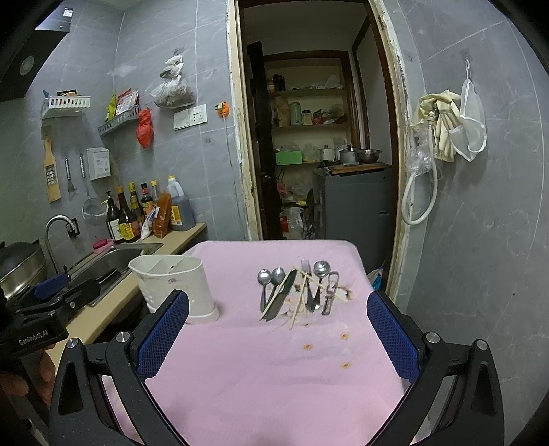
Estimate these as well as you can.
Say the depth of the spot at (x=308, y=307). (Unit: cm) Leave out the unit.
40.6
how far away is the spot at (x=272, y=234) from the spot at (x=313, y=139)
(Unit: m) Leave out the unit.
1.085
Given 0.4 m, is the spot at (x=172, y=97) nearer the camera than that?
no
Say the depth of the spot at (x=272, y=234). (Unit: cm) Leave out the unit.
180.6
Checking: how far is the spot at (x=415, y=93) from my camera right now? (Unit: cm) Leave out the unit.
61.8
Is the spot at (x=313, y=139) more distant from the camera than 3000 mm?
no
